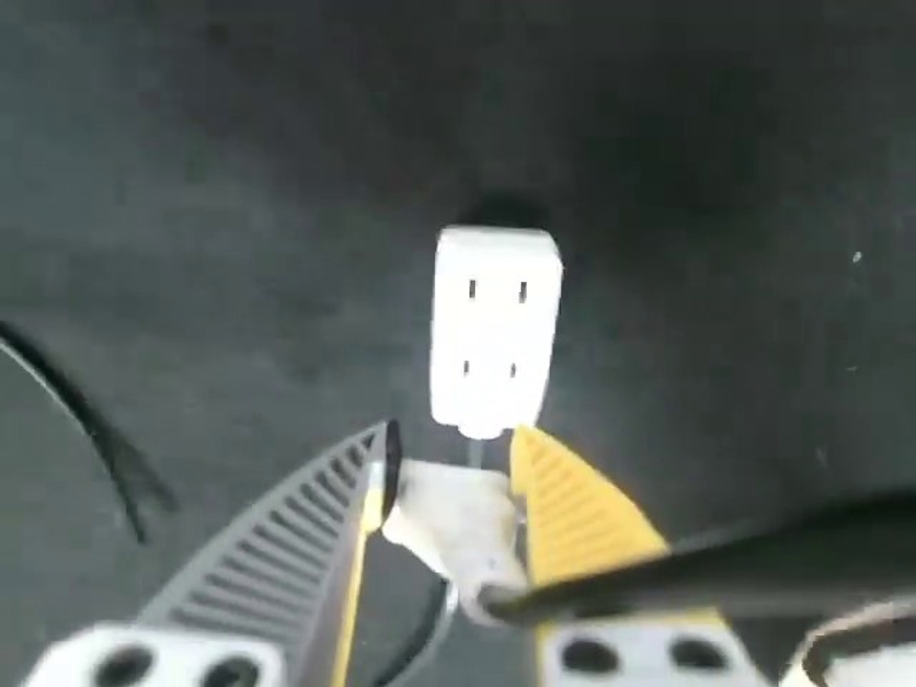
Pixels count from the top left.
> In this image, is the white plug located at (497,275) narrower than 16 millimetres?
no
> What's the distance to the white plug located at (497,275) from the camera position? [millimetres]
It's roughly 152 millimetres from the lens.
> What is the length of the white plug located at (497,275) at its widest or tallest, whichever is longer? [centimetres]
Maybe 5.4 centimetres.
